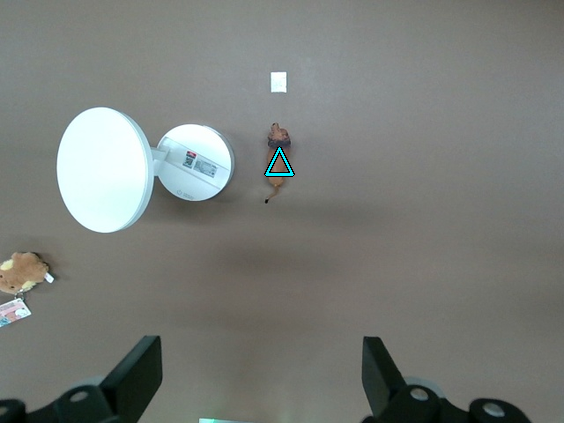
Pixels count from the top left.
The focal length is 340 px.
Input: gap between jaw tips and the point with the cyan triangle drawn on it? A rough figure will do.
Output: 0.37m
